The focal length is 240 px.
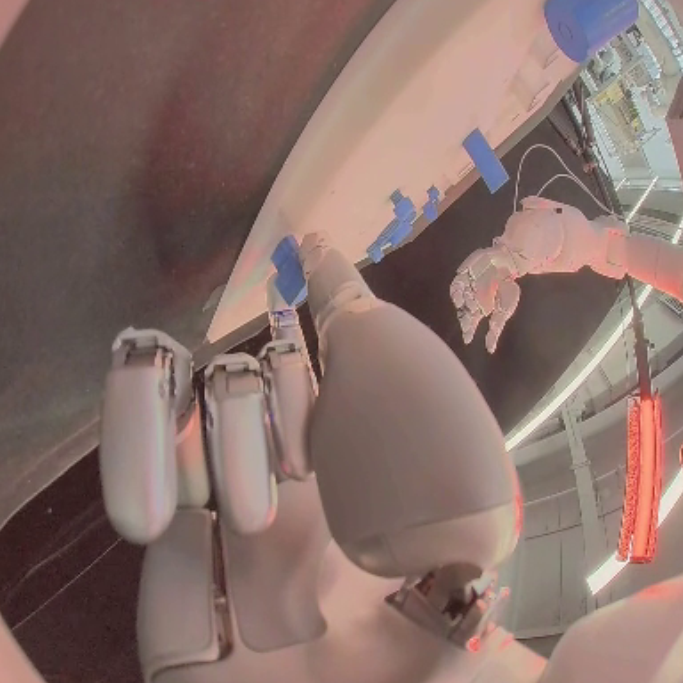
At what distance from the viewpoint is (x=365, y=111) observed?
2.34 inches

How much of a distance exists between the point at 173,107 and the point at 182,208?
0.030 m

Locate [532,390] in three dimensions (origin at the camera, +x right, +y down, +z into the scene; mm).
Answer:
(1135, 246, 1158)

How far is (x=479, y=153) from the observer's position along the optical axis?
121 millimetres

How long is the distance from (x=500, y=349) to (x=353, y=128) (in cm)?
134.4

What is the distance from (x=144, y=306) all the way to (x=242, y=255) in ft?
0.160

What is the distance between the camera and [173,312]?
10.0 centimetres

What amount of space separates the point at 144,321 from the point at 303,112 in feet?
0.305

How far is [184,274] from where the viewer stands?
3.34 inches

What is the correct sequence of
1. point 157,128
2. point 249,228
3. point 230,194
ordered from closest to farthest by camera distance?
1. point 157,128
2. point 230,194
3. point 249,228

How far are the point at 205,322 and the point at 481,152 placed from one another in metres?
0.198

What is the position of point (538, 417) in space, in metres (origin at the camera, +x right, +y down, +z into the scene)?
(2.086, 0.670, 2.017)

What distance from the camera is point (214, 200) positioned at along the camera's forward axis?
66mm

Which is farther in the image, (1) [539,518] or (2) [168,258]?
(1) [539,518]

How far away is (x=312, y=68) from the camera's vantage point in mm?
47

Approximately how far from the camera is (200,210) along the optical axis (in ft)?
0.212

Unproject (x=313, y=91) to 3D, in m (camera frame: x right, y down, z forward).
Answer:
(-0.008, -0.058, 0.055)

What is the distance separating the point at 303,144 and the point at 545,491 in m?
3.308

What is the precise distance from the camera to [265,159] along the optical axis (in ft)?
0.220

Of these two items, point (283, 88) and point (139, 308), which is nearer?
point (283, 88)

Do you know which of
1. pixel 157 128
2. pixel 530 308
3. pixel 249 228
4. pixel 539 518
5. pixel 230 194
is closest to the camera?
pixel 157 128

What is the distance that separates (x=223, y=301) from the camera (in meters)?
0.136

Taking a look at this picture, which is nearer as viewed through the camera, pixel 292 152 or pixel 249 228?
pixel 292 152
